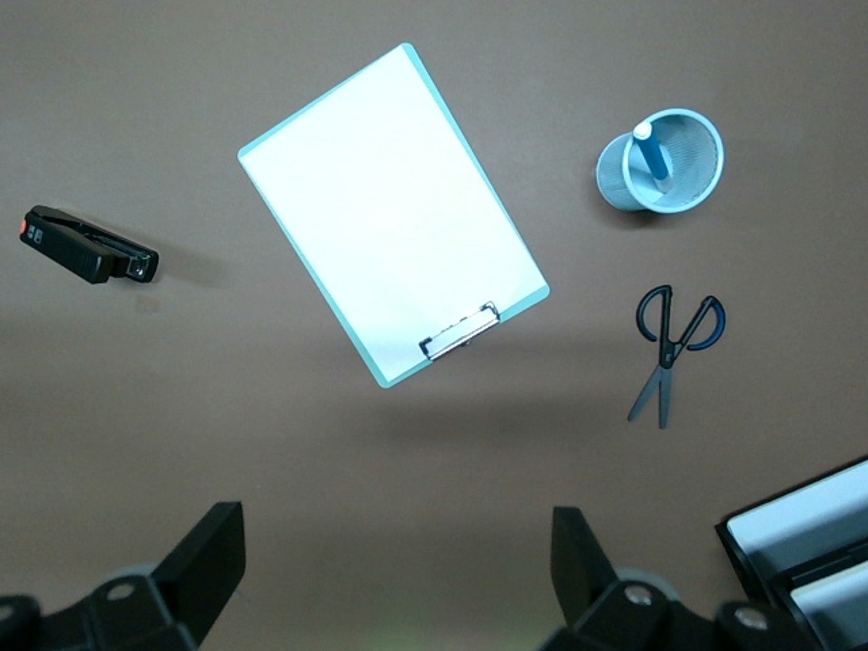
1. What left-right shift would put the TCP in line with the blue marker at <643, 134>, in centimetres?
19.0 to the right
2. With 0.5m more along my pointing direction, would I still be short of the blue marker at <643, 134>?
no
